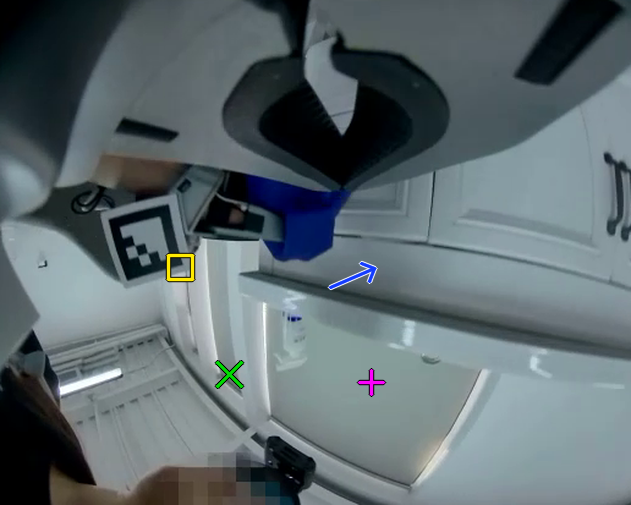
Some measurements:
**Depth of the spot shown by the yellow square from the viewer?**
Its depth is about 0.145 m.

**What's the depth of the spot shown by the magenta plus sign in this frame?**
Roughly 0.922 m.

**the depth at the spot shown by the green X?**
Estimated at 2.006 m.

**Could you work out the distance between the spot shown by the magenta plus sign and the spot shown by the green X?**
~1.979 m

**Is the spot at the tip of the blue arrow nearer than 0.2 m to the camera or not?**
no

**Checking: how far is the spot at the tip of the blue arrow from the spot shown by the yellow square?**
It's about 0.247 m.

